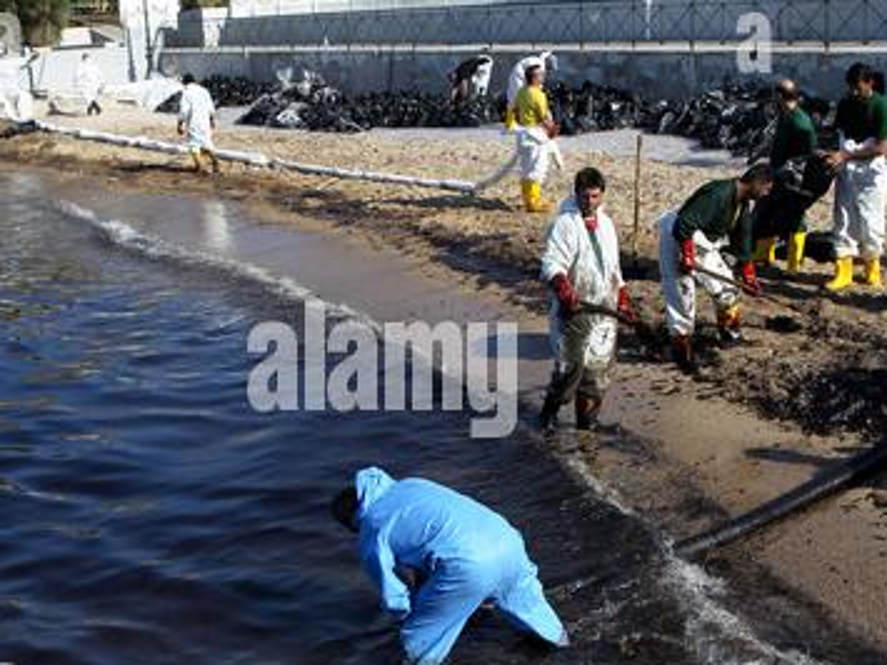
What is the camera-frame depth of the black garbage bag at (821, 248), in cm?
1244.1
